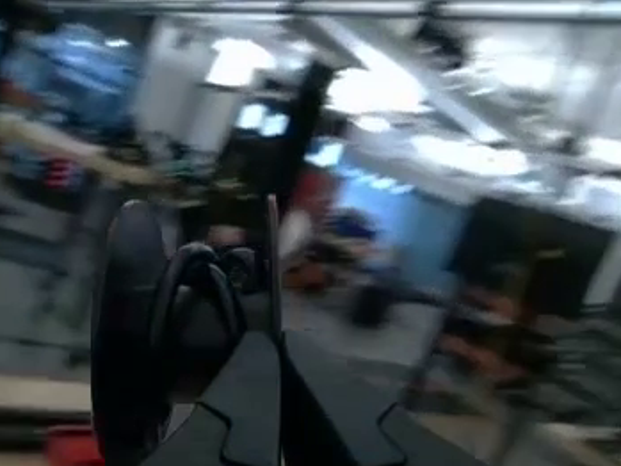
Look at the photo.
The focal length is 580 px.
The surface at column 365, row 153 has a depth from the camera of 203 inches.
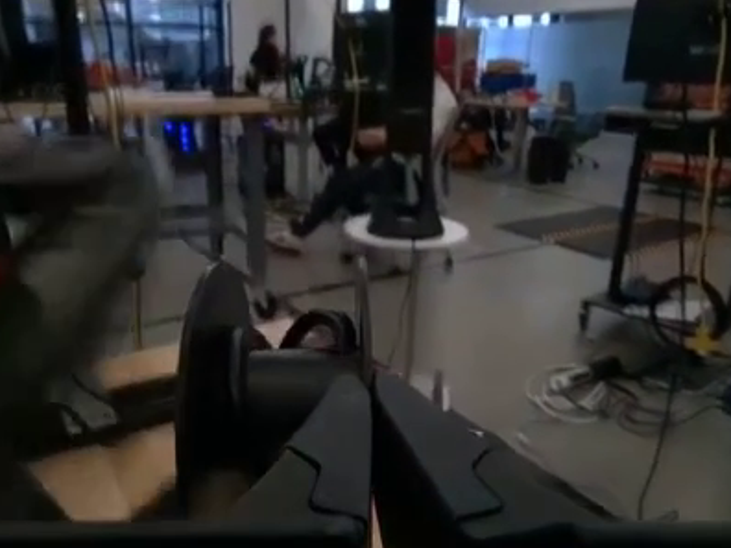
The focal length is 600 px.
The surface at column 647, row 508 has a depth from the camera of 68 inches.
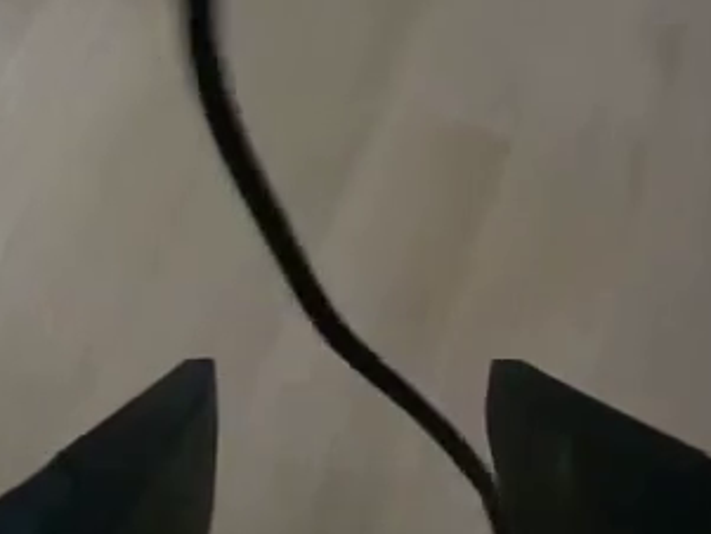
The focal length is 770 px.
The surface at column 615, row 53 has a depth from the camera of 11 inches.
